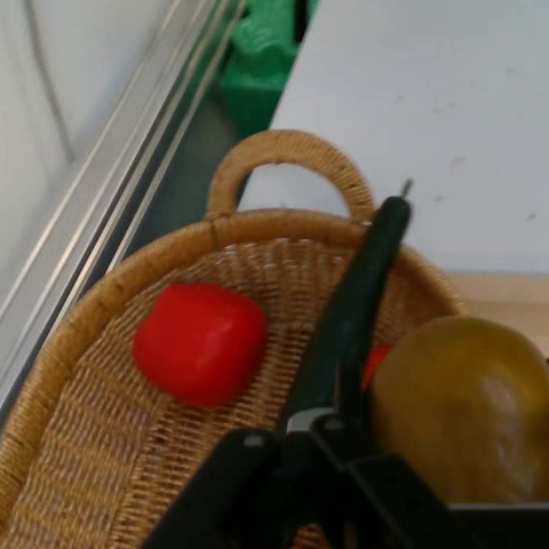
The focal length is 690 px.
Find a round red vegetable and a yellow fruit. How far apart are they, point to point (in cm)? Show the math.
Round red vegetable: at (200, 342), depth ≈ 39.0 cm
Yellow fruit: at (467, 403), depth ≈ 15.1 cm
Difference across the image ≈ 10.1 cm
Depth difference = 39.0 − 15.1 = 23.9 cm
Distance = √(difference across the image² + depth difference²) = √(10.1² + 23.9²) = 25.9 cm
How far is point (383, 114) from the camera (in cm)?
59.5
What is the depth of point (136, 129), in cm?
66.0
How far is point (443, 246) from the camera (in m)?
0.509
